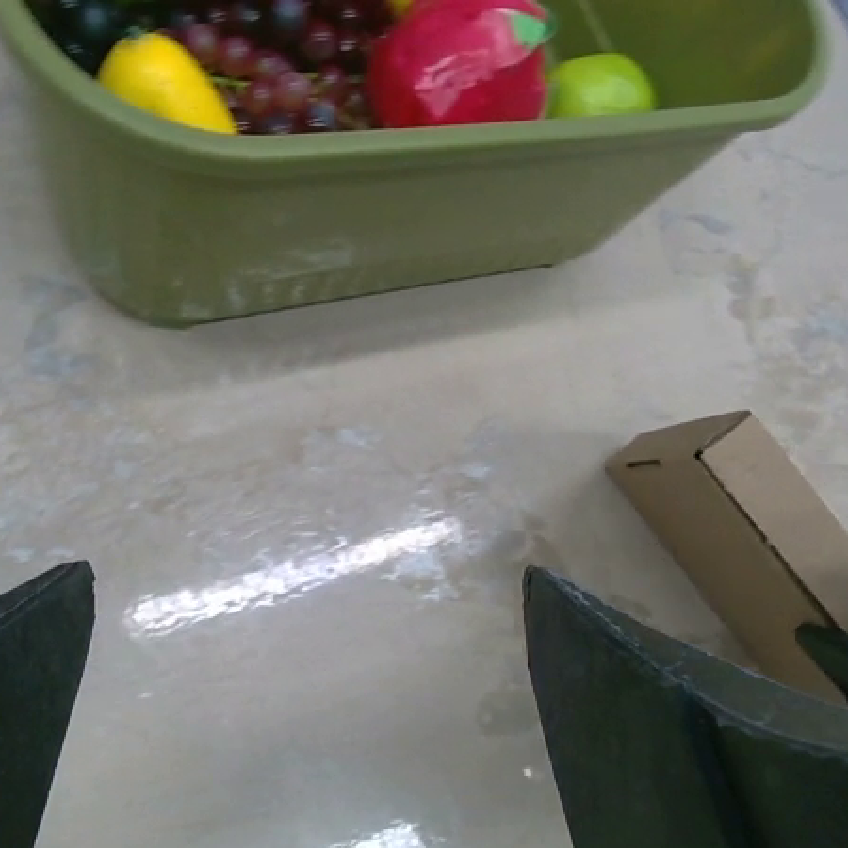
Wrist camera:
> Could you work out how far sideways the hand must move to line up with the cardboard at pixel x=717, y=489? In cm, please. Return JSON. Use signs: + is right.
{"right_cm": 16.6}
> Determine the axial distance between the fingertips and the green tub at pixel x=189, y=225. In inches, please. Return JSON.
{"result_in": 6.7}
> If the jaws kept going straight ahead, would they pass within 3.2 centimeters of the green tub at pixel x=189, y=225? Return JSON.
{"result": false}
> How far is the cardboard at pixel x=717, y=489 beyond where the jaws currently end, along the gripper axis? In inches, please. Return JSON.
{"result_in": 4.5}
